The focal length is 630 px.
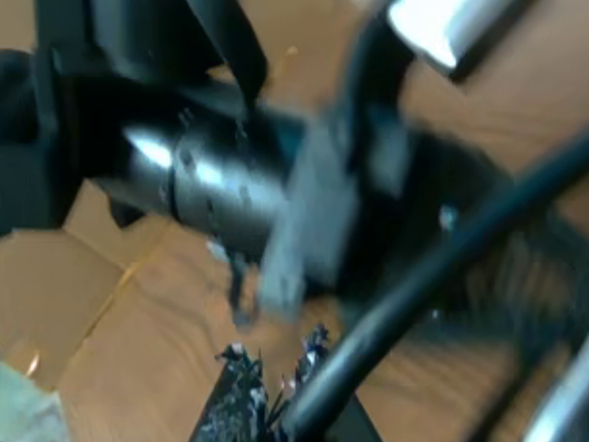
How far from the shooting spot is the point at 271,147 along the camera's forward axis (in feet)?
0.668

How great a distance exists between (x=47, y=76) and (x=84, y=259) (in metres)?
0.785

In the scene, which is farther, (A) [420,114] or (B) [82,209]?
(B) [82,209]

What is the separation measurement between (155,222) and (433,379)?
2.248 ft

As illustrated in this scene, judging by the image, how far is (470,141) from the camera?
499mm

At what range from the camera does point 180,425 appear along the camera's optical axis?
0.581m

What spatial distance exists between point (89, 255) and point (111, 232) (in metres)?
0.047

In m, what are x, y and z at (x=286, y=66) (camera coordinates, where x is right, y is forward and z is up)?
(-0.013, 1.017, 0.255)

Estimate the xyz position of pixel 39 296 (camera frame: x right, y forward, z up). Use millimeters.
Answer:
(-383, 930, -113)

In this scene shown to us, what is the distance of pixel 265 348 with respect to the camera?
54.6cm

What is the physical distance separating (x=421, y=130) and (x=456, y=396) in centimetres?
23.0

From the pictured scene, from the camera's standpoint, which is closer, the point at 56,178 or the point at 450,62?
the point at 450,62

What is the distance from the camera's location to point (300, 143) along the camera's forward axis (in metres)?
0.203

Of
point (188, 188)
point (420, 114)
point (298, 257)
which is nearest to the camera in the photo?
point (298, 257)

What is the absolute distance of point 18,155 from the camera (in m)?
0.208

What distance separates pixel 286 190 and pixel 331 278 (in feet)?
0.115

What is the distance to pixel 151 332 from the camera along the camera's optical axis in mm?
769

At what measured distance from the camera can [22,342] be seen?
92.8 cm

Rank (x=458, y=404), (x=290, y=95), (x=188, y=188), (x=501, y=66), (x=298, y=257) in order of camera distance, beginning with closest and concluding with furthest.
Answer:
1. (x=298, y=257)
2. (x=188, y=188)
3. (x=458, y=404)
4. (x=501, y=66)
5. (x=290, y=95)

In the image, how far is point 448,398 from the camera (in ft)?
1.204

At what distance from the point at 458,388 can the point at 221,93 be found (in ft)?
0.770

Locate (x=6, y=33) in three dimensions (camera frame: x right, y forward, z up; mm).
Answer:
(-408, 849, 265)

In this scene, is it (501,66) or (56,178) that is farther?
(501,66)
